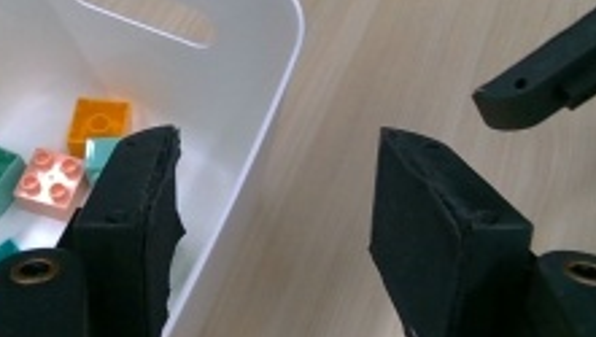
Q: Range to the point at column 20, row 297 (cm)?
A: About 6.2 cm.
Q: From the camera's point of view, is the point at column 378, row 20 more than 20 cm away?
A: Yes.
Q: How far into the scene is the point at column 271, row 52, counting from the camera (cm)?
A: About 25.6 cm.
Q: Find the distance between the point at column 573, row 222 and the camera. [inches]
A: About 14.6 in.
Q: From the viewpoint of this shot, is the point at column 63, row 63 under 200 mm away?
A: No.
